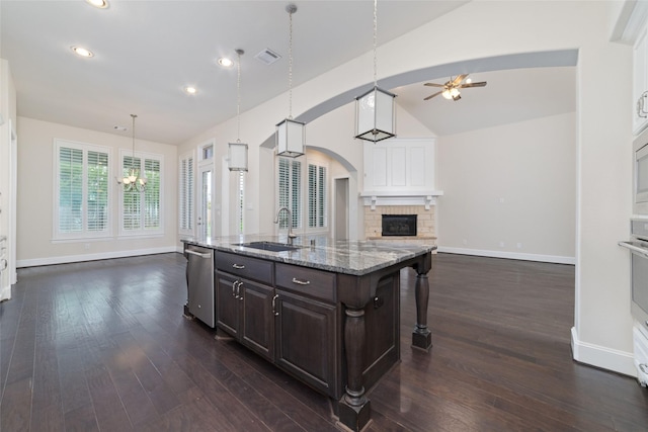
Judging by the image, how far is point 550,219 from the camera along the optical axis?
6.09m

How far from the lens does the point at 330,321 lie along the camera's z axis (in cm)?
158

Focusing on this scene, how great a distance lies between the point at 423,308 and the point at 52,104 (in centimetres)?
691

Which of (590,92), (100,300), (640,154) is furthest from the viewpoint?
(100,300)

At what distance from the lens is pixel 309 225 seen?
8383 millimetres

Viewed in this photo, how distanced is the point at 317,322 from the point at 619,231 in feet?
7.27

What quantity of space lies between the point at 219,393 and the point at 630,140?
10.7 feet

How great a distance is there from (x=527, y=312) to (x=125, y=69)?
233 inches

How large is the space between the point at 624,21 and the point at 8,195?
6.54 metres

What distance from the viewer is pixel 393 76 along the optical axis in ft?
9.90

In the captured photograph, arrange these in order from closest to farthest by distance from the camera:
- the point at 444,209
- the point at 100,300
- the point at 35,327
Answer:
1. the point at 35,327
2. the point at 100,300
3. the point at 444,209

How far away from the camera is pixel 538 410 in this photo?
1.59 meters

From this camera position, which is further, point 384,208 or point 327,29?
point 384,208

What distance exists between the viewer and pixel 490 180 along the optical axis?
687 centimetres

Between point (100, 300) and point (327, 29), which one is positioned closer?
point (327, 29)

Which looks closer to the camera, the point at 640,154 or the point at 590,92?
the point at 640,154

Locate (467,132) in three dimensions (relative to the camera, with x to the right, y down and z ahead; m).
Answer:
(3.73, -2.19, 7.16)

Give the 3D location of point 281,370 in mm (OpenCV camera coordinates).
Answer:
(-305, 1126, 1996)

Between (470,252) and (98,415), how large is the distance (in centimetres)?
758

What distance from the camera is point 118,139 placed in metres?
6.86

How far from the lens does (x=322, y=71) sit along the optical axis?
3764mm

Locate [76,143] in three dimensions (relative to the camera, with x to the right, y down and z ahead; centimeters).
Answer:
(-565, -166, 627)

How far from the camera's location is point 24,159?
565cm
